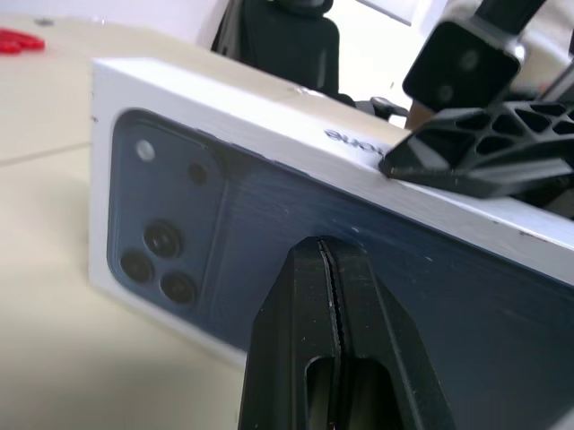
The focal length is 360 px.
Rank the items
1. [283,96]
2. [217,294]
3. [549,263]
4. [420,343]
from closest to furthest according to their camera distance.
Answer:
[420,343] → [549,263] → [217,294] → [283,96]

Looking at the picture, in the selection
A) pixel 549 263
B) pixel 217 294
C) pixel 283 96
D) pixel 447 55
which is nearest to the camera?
pixel 549 263

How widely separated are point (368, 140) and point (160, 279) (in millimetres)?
90

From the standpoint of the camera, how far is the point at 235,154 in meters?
0.102

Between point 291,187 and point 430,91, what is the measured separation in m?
0.107

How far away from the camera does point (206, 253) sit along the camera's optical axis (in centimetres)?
11.9

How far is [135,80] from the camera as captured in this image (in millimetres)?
103

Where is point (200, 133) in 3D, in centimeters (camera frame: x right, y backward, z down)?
(-2.5, -10.3, -2.4)

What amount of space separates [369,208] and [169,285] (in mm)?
80

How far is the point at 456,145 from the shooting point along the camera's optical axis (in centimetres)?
9.9

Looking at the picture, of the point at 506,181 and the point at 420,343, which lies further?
the point at 506,181

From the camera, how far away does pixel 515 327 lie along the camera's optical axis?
96mm

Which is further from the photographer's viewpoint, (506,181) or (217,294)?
(217,294)

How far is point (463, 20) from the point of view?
149mm

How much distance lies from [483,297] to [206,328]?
95mm

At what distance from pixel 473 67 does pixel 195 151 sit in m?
0.127

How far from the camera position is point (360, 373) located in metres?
0.056

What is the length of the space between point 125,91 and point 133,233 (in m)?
0.049

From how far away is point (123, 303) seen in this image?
5.75 inches

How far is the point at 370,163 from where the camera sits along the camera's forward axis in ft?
0.310

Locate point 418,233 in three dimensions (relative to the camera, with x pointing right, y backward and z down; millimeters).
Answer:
(35, -94, 5)

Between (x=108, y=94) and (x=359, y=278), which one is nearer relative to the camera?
(x=359, y=278)

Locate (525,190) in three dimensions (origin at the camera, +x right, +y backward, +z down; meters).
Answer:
(0.066, -0.097, -0.007)
